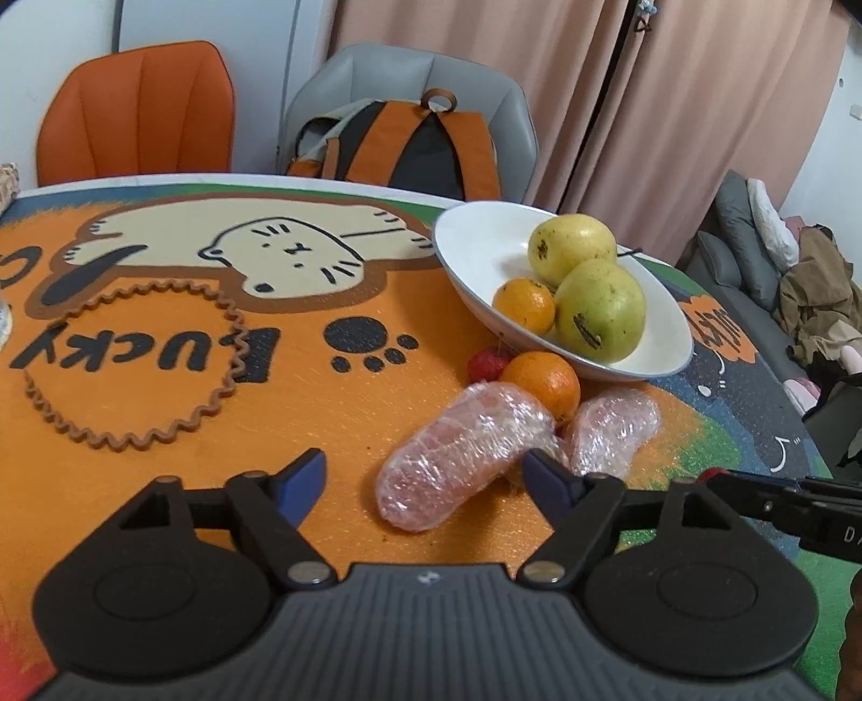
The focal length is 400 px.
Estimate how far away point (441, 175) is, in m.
0.59
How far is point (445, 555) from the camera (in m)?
0.15
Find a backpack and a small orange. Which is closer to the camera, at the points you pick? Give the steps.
Backpack: at (417, 147), depth ≈ 58.7 cm
Small orange: at (525, 300), depth ≈ 22.2 cm
Compare the depths: 22.2 < 58.7
Answer: small orange
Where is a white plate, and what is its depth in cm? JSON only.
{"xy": [480, 239], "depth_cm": 29.7}
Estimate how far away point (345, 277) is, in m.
0.26
